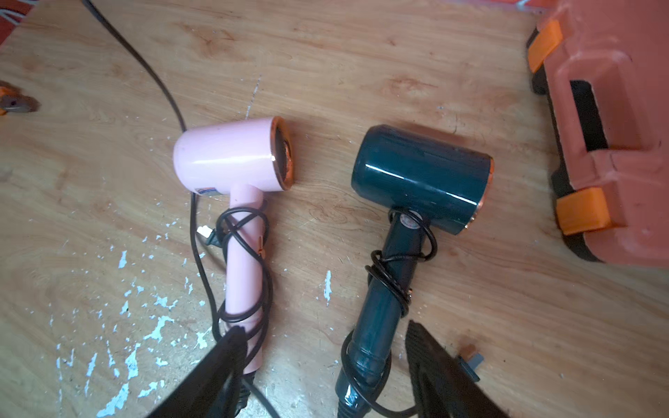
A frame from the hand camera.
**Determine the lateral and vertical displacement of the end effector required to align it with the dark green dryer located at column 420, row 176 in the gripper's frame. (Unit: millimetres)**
You'd move 73 mm to the right and 23 mm up.

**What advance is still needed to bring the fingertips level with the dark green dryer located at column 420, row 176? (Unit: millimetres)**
Approx. 114 mm.

